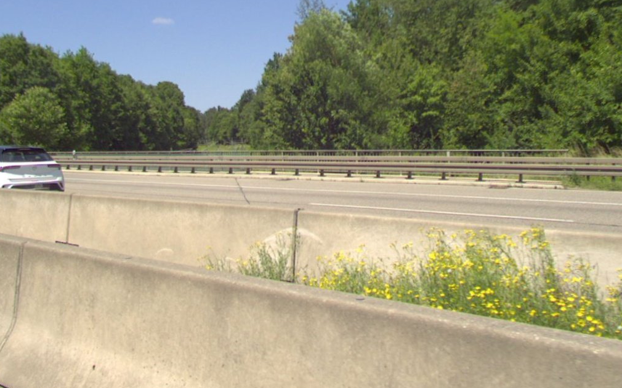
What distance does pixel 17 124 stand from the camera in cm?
4700

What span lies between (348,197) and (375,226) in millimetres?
6295

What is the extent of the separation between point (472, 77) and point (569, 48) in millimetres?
6260

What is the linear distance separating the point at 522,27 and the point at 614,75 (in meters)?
8.76

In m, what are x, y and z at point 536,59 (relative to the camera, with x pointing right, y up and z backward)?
(12.47, 7.30, -34.72)

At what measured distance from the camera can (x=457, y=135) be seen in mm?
37841

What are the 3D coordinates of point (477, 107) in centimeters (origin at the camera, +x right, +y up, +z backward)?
(968, 498, -3657)

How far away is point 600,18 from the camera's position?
3432 cm

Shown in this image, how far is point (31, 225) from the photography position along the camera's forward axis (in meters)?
7.74

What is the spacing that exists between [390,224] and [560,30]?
2789cm

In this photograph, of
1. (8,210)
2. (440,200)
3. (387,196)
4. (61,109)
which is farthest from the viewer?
(61,109)

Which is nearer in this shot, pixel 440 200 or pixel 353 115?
pixel 440 200

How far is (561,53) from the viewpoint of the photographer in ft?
103

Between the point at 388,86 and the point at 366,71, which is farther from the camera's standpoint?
the point at 388,86

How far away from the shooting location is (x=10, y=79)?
174 ft

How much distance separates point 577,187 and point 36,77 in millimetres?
50347

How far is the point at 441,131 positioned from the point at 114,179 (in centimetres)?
2865

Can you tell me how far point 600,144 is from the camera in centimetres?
2784

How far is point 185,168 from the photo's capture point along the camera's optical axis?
30.1 meters

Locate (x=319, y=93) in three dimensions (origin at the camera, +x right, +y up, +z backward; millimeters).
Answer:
(432, 5312, -32947)

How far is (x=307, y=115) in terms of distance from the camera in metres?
32.1

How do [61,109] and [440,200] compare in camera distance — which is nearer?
[440,200]

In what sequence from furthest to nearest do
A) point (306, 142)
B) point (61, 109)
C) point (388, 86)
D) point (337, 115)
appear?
point (61, 109) → point (388, 86) → point (306, 142) → point (337, 115)
